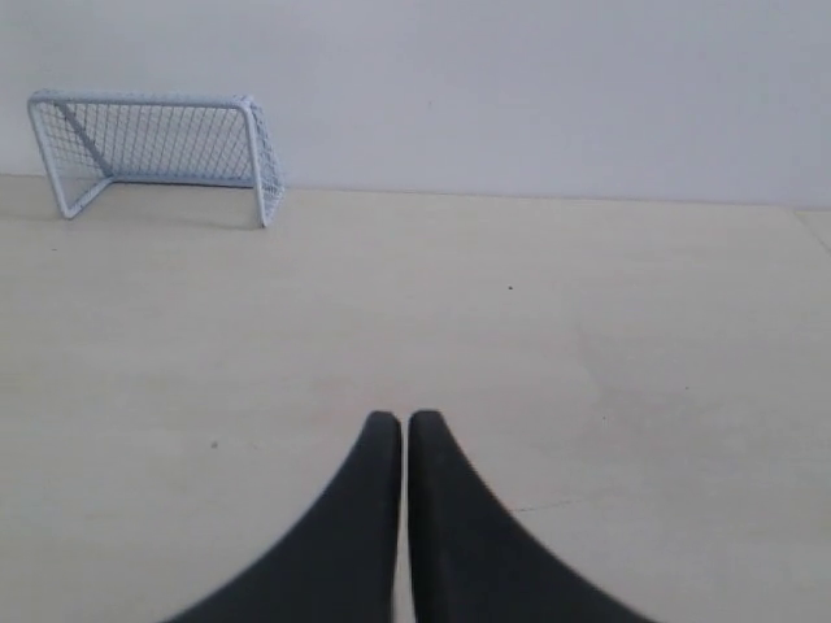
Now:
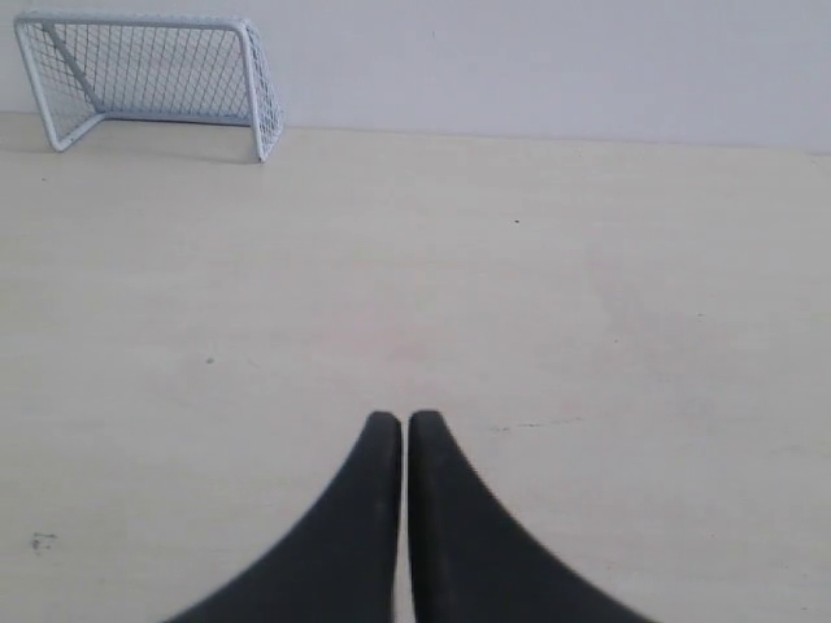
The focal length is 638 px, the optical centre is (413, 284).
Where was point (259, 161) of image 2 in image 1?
[261, 227]
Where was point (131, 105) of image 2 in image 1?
[139, 169]
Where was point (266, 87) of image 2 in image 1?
[269, 156]
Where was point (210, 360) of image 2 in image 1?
[216, 443]
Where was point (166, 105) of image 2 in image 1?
[173, 169]
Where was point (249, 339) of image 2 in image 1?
[253, 420]
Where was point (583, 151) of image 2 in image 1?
[575, 211]
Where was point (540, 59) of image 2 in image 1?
[532, 126]
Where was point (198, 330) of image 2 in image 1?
[203, 411]
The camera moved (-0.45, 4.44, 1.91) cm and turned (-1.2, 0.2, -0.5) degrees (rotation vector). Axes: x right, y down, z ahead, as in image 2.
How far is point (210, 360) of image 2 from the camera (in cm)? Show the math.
Same point in image 1: (216, 443)
Lens distortion: small
Without the rotation = (216, 443) rotated by (1.2, -0.2, 0.5) degrees = (213, 427)
Shift in y = 427 − 360 = 67 px
Pixels from centre = 427 − 284 = 143 px
Depth = (focal length × move down − pixels from centre × move ahead) ÷ shift = (638 × 4.44 − 143 × 1.91) ÷ 67 = (2832.72 − 273.13) ÷ 67 = 2559.59 ÷ 67 = 38.2 cm
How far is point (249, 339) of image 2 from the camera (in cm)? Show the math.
Same point in image 1: (253, 420)
Lens distortion: small
Without the rotation = (253, 420) rotated by (1.2, -0.2, 0.5) degrees = (250, 405)
Shift in y = 405 − 339 = 66 px
Pixels from centre = 405 − 284 = 121 px
Depth = (focal length × move down − pixels from centre × move ahead) ÷ shift = (638 × 4.44 − 121 × 1.91) ÷ 66 = (2832.72 − 231.11) ÷ 66 = 2601.61 ÷ 66 = 39.4 cm
